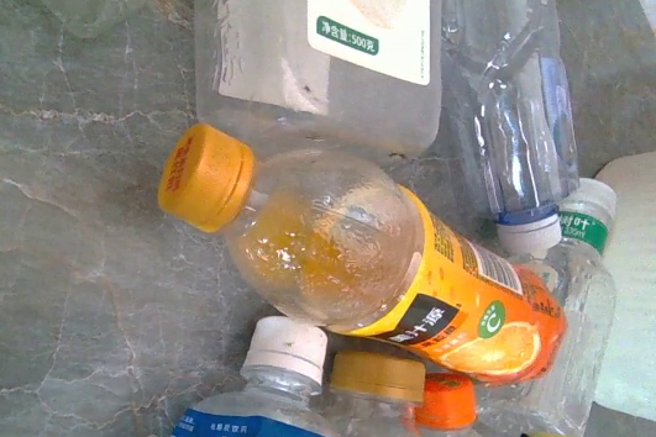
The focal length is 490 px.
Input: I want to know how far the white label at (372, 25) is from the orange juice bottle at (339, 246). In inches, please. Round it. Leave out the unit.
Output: 3
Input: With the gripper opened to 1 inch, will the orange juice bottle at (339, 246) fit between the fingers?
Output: Nope
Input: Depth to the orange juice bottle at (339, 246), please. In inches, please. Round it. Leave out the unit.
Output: 6
